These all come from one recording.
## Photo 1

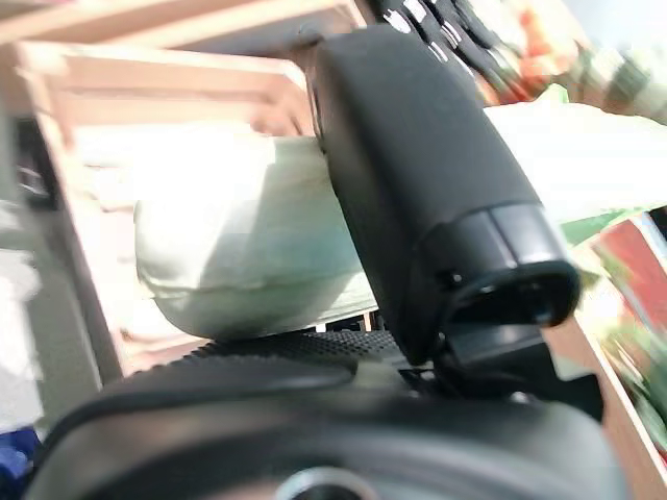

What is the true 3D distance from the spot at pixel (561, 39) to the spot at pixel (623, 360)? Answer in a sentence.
Going straight from the spot at pixel (561, 39) to the spot at pixel (623, 360) covers 50.6 cm.
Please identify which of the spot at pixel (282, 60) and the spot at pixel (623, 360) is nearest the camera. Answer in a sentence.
Of the two, the spot at pixel (282, 60) and the spot at pixel (623, 360), the one nearest the camera is the spot at pixel (623, 360).
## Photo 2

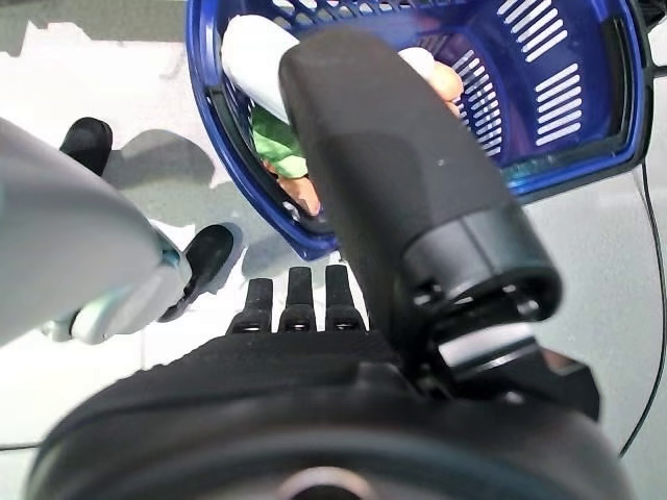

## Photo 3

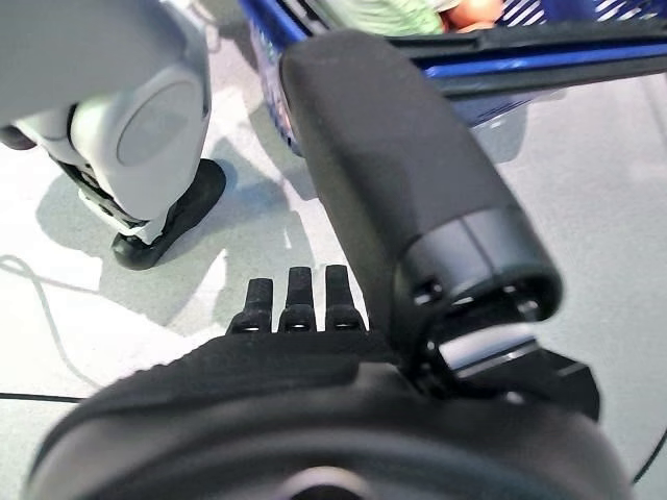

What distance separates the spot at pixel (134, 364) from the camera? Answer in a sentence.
In camera coordinates, the spot at pixel (134, 364) has a depth of 46.5 cm.
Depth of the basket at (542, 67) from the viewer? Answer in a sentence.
The depth of the basket at (542, 67) is 22.0 cm.
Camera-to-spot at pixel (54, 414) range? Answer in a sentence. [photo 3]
The depth of the spot at pixel (54, 414) is 44.4 cm.
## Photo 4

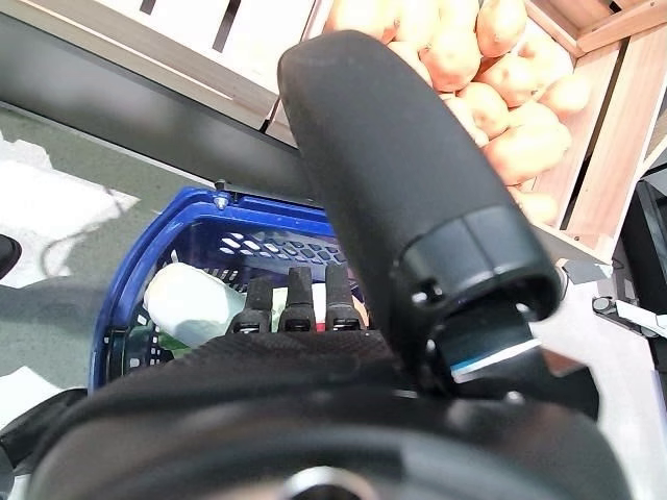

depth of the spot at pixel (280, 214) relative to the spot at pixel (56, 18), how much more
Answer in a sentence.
Along the viewing axis, the spot at pixel (280, 214) lies beyond the spot at pixel (56, 18) by 14.4 cm.
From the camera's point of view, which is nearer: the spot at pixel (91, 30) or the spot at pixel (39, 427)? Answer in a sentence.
When the spot at pixel (91, 30) and the spot at pixel (39, 427) are compared by distance to the camera, the closer is the spot at pixel (91, 30).
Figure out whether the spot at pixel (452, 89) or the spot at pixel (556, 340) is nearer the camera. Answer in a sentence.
Comparing the spot at pixel (556, 340) with the spot at pixel (452, 89), the nearer to the camera is the spot at pixel (452, 89).
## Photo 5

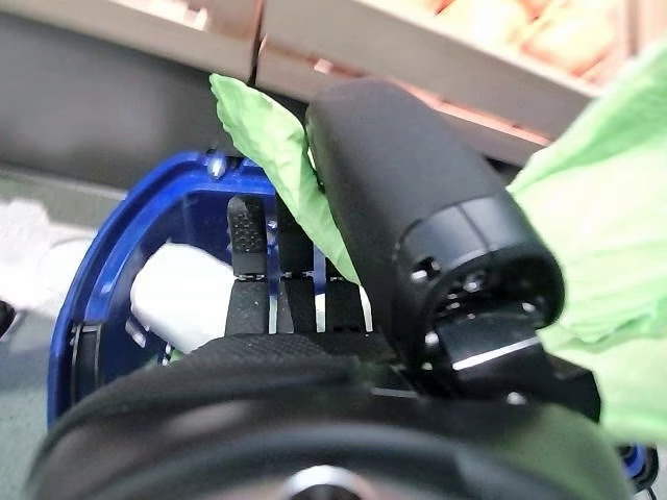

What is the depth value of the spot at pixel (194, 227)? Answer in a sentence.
The spot at pixel (194, 227) appears at a camera distance of 31.0 cm.
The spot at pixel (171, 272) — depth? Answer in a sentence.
Measured from the camera, the spot at pixel (171, 272) is 25.2 cm away.
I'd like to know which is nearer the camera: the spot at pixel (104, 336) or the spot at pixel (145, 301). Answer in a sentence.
Of the spot at pixel (104, 336) and the spot at pixel (145, 301), the shallower in depth is the spot at pixel (104, 336).
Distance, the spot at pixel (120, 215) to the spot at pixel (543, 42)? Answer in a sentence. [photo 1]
Measured point to point, the spot at pixel (120, 215) and the spot at pixel (543, 42) are 70.9 cm apart.
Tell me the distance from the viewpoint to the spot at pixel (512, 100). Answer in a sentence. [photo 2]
The camera is separated from the spot at pixel (512, 100) by 46.0 cm.
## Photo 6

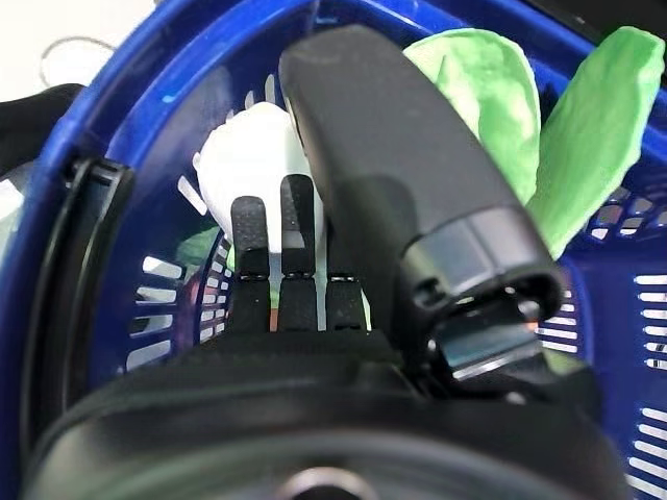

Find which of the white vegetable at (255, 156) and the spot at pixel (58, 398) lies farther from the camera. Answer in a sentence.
As for the white vegetable at (255, 156) and the spot at pixel (58, 398), the farther away is the white vegetable at (255, 156).
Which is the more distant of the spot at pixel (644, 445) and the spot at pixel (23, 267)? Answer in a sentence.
Of the two, the spot at pixel (644, 445) and the spot at pixel (23, 267), the farther is the spot at pixel (644, 445).
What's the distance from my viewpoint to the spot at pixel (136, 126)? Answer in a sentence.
The estimated depth of the spot at pixel (136, 126) from the camera is 13.3 cm.
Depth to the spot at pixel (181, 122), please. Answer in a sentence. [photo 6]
The picture puts the spot at pixel (181, 122) at a depth of 14.5 cm.
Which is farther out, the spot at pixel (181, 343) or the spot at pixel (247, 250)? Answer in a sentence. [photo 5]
Of the spot at pixel (181, 343) and the spot at pixel (247, 250), the more remote from the camera is the spot at pixel (181, 343).
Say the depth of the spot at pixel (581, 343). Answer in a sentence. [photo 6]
Measured from the camera, the spot at pixel (581, 343) is 31.4 cm away.
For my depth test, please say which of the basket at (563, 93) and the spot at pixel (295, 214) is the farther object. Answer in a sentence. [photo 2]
Of the basket at (563, 93) and the spot at pixel (295, 214), the one sitting further away is the basket at (563, 93).
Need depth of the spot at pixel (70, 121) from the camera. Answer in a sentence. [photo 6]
The estimated depth of the spot at pixel (70, 121) from the camera is 11.1 cm.
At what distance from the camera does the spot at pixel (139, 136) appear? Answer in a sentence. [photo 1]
The z-distance from the camera to the spot at pixel (139, 136) is 50.1 cm.
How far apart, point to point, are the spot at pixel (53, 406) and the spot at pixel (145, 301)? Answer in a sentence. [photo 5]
The segment joining the spot at pixel (53, 406) and the spot at pixel (145, 301) has a length of 8.6 cm.
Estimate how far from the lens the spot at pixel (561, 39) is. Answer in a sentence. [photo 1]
The spot at pixel (561, 39) sits 51.3 cm from the camera.
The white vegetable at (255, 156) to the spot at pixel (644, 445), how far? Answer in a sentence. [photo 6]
Going straight from the white vegetable at (255, 156) to the spot at pixel (644, 445) covers 36.5 cm.
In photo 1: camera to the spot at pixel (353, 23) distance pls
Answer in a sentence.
The spot at pixel (353, 23) sits 48.9 cm from the camera.
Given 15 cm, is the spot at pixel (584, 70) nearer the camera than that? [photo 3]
no
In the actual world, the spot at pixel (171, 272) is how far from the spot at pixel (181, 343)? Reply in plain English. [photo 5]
Straight-line distance, the spot at pixel (171, 272) to the spot at pixel (181, 343): 6.0 cm.
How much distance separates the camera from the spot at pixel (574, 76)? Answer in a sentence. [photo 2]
Relative to the camera, the spot at pixel (574, 76) sits at a depth of 37.6 cm.
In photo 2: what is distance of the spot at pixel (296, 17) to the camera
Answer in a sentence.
The depth of the spot at pixel (296, 17) is 37.0 cm.
